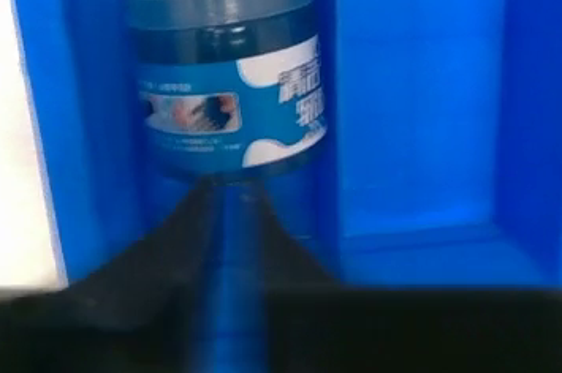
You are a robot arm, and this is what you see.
Relative to the gripper, how far over to the left or right is the blue tray at 35,51? Measure in centimeters. Format: JSON Use signs: + is right.
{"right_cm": -5.5}
What's the horizontal offset of the blue round roll at 225,75 from the tool tip in this view? Measure in centimeters. Format: JSON Positive means right.
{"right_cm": -0.3}
Suppose you drive the end effector forward by 10 cm. Would you still come up short of the blue tray at 35,51? Format: JSON
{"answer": false}
Moving forward 2 cm along where it's aimed, does the hand stay short of the blue round roll at 225,75? Format: JSON
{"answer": true}
